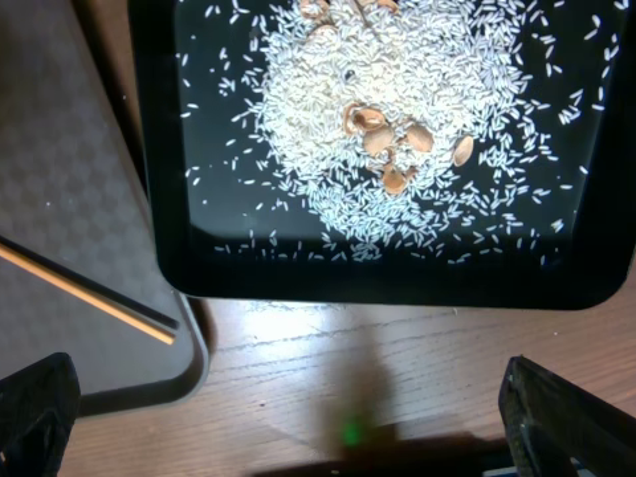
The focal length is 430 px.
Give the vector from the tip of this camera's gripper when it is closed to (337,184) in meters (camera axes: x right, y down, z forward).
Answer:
(0.020, -0.068, 0.179)

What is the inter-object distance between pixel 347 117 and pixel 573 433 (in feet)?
0.699

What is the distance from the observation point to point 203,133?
26.3cm

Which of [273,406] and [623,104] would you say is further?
[273,406]

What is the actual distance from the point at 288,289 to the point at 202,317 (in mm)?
78

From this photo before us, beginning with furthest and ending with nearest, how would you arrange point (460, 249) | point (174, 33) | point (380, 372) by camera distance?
point (380, 372) > point (460, 249) > point (174, 33)

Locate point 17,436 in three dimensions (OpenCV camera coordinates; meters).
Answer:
(-0.053, 0.035, 0.072)

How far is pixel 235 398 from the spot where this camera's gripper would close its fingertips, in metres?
0.268

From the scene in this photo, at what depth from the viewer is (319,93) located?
0.252m

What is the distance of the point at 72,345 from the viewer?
1.058 ft

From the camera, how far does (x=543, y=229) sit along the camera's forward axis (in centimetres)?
28.4

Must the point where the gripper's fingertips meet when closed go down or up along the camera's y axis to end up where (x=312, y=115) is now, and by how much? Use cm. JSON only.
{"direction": "up", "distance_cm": 10.8}

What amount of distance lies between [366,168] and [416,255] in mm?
69

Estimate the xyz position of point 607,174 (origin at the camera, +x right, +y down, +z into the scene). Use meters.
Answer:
(0.169, -0.038, 0.264)

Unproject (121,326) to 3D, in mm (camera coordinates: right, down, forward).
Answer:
(-150, 67, 316)

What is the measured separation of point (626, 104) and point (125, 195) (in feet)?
0.996

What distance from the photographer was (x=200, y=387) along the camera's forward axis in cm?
32.3

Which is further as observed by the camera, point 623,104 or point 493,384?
point 493,384

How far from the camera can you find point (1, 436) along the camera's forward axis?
6.8 centimetres

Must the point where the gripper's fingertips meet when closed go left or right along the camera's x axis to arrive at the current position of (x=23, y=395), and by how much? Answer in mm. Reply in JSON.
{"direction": "left", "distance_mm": 46}

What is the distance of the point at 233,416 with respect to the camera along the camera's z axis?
0.346 metres

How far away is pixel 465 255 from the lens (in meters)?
0.291

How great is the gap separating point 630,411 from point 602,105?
23.2 centimetres

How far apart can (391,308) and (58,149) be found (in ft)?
0.816

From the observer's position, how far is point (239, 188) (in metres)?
0.276

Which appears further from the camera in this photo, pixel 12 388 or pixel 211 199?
pixel 211 199

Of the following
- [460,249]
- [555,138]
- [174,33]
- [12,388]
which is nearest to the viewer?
[12,388]
